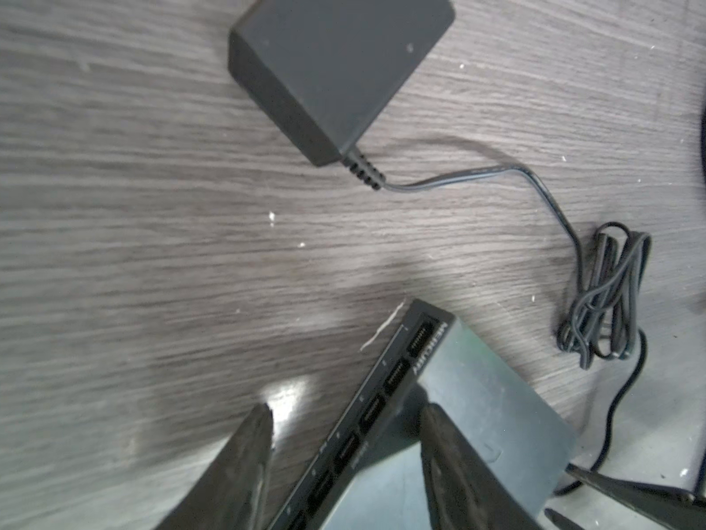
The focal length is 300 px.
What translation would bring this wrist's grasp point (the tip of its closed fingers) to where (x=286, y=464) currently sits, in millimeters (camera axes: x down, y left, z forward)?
(20, 20, 13)

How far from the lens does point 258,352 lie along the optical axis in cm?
9.7

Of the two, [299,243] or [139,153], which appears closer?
[139,153]

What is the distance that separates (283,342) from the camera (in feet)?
0.329

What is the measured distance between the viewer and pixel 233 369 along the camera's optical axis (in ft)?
0.311

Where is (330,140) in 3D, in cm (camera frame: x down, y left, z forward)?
(-2.8, 0.5, 6.9)

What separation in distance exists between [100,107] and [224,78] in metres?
0.031

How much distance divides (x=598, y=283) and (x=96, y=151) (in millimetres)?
209

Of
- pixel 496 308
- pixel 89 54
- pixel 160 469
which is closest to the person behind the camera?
pixel 89 54

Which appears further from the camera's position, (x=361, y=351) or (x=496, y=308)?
(x=496, y=308)

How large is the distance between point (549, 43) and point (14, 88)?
179 millimetres

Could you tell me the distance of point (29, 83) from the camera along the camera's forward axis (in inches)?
2.51

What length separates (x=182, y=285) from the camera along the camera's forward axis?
84 millimetres

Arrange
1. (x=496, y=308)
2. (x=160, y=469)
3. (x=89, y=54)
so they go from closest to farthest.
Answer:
(x=89, y=54)
(x=160, y=469)
(x=496, y=308)

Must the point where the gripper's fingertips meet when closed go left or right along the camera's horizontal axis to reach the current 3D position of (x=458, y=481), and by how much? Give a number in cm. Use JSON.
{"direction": "right", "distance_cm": 2.7}

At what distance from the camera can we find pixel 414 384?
0.314 ft

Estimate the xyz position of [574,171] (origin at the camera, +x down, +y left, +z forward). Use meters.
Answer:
(-0.043, -0.107, 0.146)

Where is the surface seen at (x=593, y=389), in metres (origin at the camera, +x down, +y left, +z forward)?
(0.070, -0.145, 0.187)

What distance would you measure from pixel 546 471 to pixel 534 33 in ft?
0.556

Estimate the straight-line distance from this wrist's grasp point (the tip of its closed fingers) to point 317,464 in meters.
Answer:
0.027

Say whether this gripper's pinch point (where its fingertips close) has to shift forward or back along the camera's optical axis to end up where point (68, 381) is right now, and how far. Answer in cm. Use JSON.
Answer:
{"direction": "back", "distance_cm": 1.8}

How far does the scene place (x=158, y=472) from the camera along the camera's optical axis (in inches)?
3.59

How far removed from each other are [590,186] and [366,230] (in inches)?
5.00

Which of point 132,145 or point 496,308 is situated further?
point 496,308

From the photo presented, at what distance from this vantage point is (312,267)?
10.0 cm

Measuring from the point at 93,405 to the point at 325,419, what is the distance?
0.071 meters

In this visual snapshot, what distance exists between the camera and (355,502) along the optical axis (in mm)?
92
